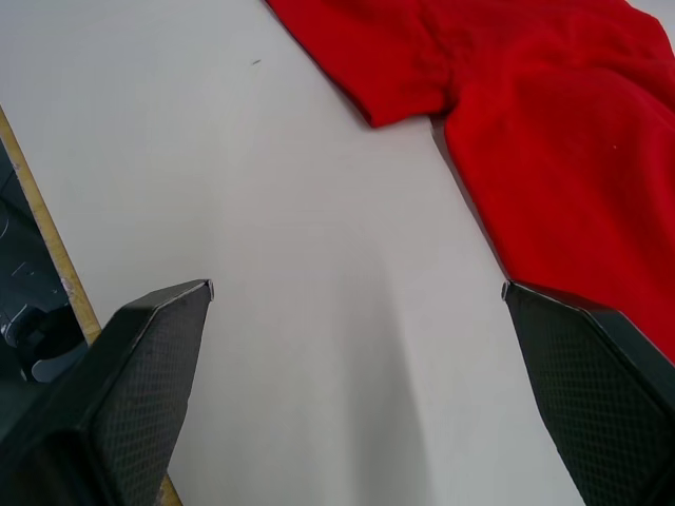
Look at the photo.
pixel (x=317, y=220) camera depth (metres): 0.180
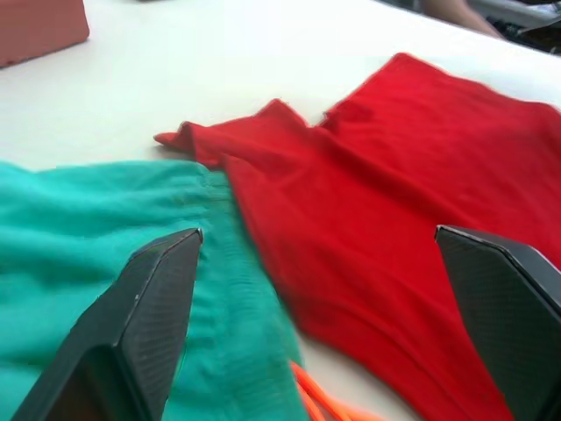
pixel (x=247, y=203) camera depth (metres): 0.203
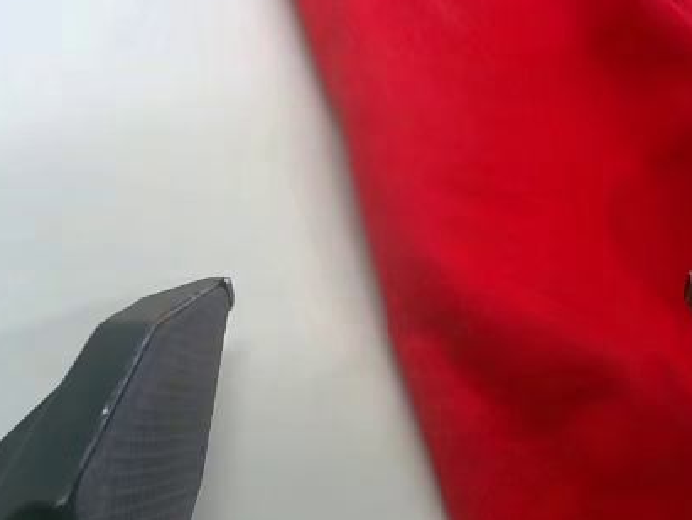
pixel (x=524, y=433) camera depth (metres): 0.094
